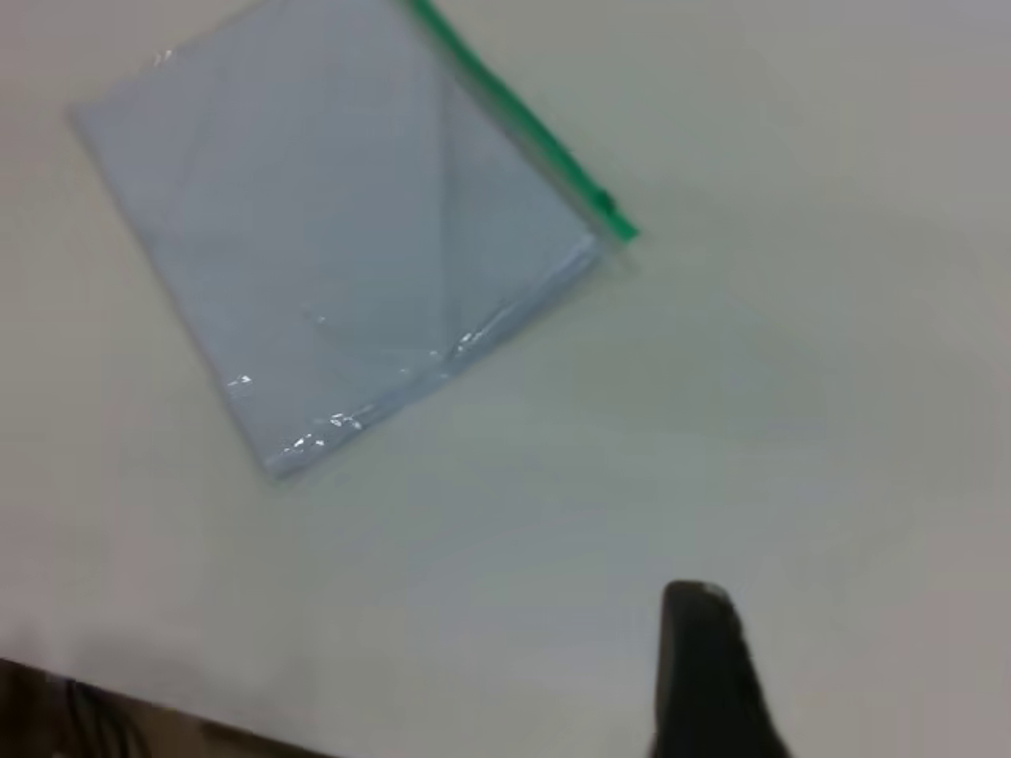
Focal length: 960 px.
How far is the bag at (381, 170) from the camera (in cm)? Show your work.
Physical size ~ 23.7 cm
Edge pixels: (171, 299), (509, 92)
Apparent size = sqrt((509 - 171)**2 + (299 - 92)**2) = 396 px
Distance from the camera = focal length * physical size / apparent size = 960 * 23.7 / 396 = 57.5 cm
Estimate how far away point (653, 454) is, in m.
0.486
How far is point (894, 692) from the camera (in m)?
0.428
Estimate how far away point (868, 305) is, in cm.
50.2
